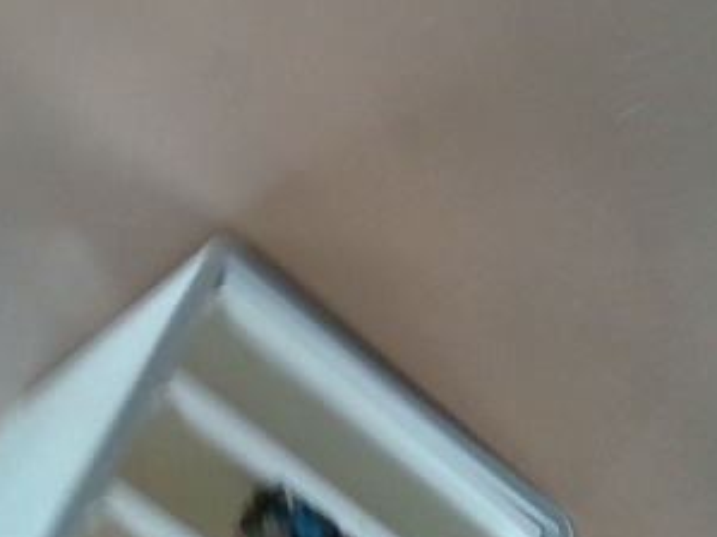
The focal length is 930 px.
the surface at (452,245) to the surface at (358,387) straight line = 11.2 cm
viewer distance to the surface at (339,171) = 45.2 cm
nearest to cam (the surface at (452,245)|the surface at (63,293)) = the surface at (452,245)
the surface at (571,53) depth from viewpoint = 37.1 cm
